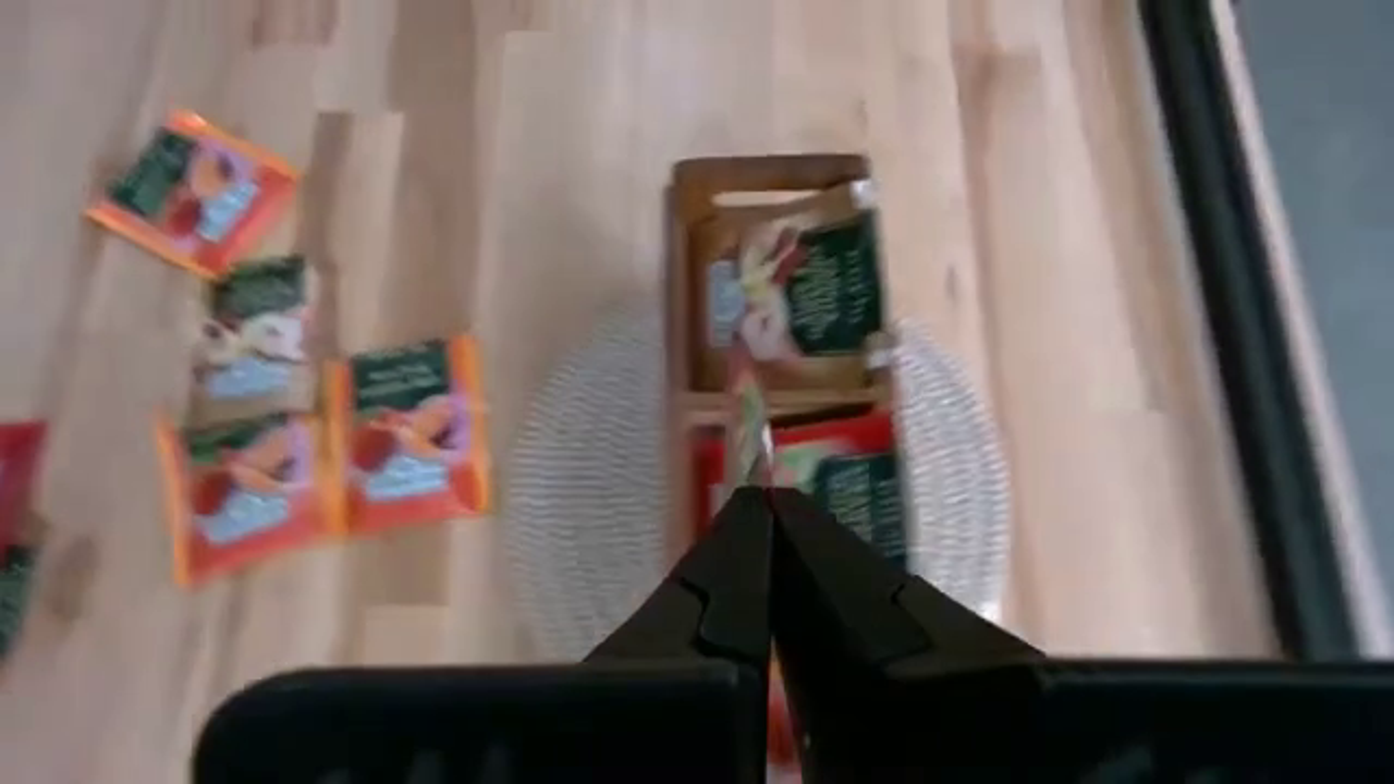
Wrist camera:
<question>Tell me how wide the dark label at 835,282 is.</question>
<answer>Roughly 3.1 centimeters</answer>
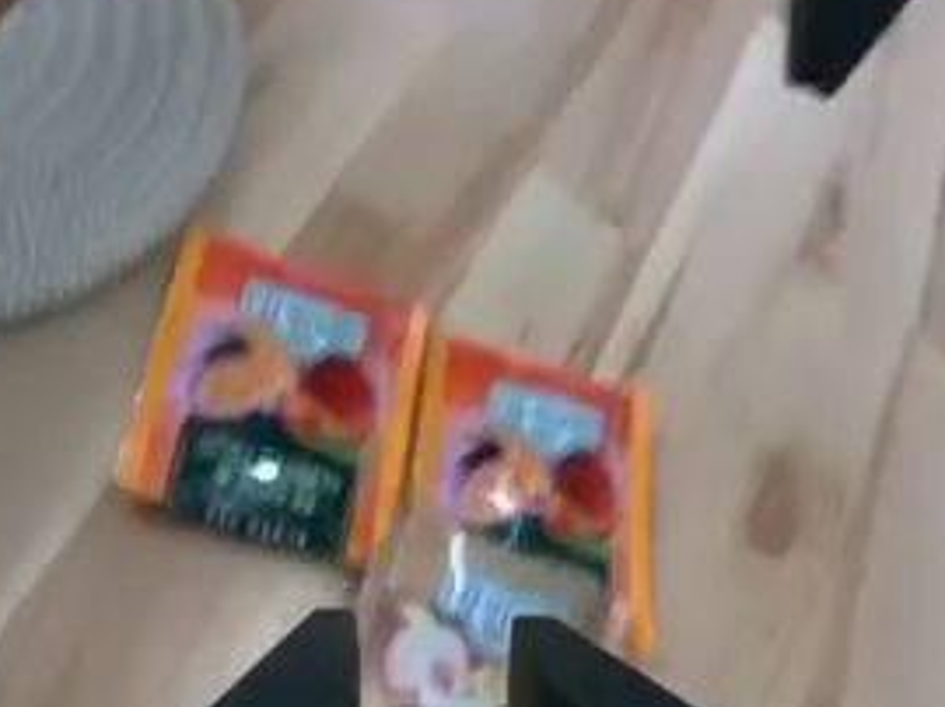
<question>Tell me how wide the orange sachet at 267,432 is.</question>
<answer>Roughly 6.4 centimeters</answer>
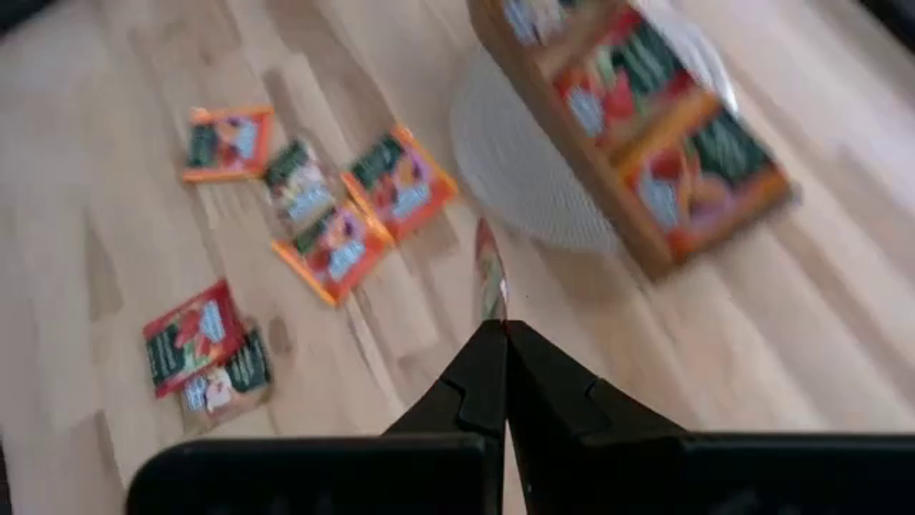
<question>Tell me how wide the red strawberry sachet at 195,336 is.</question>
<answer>Roughly 7.6 centimeters</answer>
